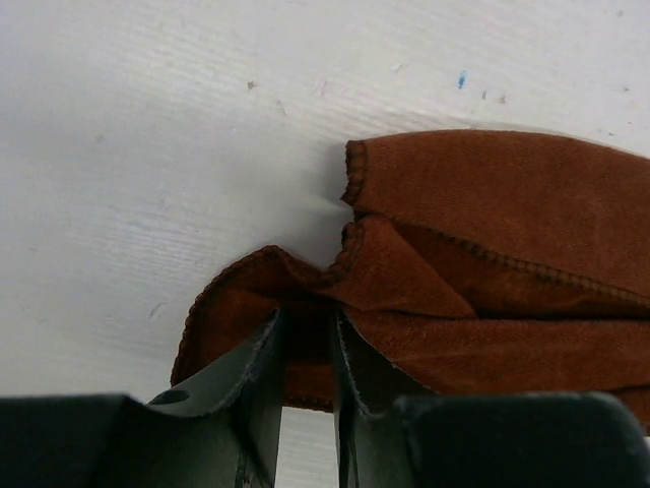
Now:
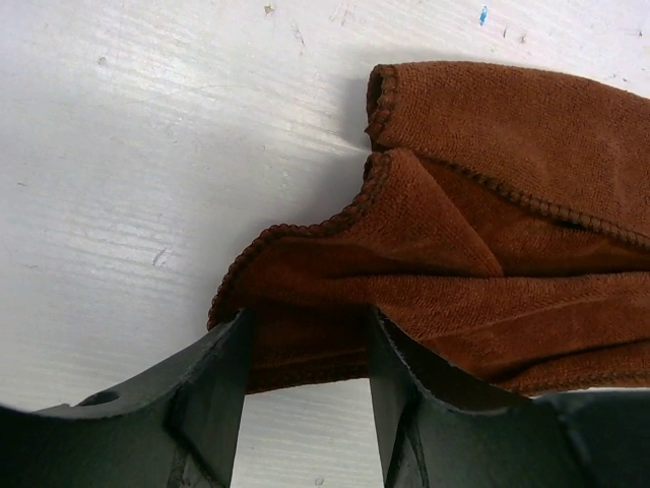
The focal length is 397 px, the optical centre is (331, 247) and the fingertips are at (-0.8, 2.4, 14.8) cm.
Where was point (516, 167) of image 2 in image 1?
[489, 232]
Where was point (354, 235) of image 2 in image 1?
[329, 296]
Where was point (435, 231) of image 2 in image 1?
[409, 292]
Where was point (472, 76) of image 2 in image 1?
[445, 146]
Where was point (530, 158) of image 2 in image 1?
[506, 221]
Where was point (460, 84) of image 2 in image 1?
[432, 155]
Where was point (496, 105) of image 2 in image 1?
[471, 170]
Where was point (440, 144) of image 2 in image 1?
[411, 215]
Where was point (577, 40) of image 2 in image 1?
[559, 98]
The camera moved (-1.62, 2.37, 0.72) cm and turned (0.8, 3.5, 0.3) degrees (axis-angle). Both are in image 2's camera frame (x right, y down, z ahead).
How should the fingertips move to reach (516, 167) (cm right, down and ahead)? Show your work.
Match in image 1: (489, 232)
Lens distortion: small
With the camera's turn undone = (489, 232) rotated by (-0.8, -3.5, -0.3) degrees = (461, 237)
Parallax in y = 237 − 167 = 70 px
Pixels from centre = 237 − 247 = -10 px
Depth = (focal length × move down − pixels from centre × move ahead) / parallax = (397 × 2.37 − (-10) × 0.72) / 70 = (940.89 − (-7.2)) / 70 = 948.09 / 70 = 13.5 cm
Right of the camera = (x − centre x) × depth / focal length = (516 − 331) × 13.5 / 397 = 6.3 cm
Down from the camera = (y − centre y) × depth / focal length = (167 − 247) × 13.5 / 397 = -2.7 cm
From the fingertips = (right, down, depth) − fingertips = (6.3, -2.7, 13.5) − (-0.8, 2.4, 14.8) = (7.1, -5.1, -1.3) cm
If I closed now, would that point be between the fingertips? no
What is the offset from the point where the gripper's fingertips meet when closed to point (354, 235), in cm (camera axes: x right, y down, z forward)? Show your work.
Match in image 1: (329, 296)
Lens distortion: small
With the camera's turn undone = (329, 296) rotated by (-0.8, -3.5, -0.3) degrees = (305, 302)
Parallax in y = 302 − 235 = 67 px
Pixels from centre = 302 − 247 = 55 px
Depth = (focal length × move down − pixels from centre × move ahead) / parallax = (397 × 2.37 − 55 × 0.72) / 67 = (940.89 − 39.6) / 67 = 901.29 / 67 = 13.5 cm
Right of the camera = (x − centre x) × depth / focal length = (354 − 331) × 13.5 / 397 = 0.8 cm
Down from the camera = (y − centre y) × depth / focal length = (235 − 247) × 13.5 / 397 = -0.4 cm
From the fingertips = (right, down, depth) − fingertips = (0.8, -0.4, 13.5) − (-0.8, 2.4, 14.8) = (1.6, -2.8, -1.3) cm
If I closed now, would that point be between the fingertips? no
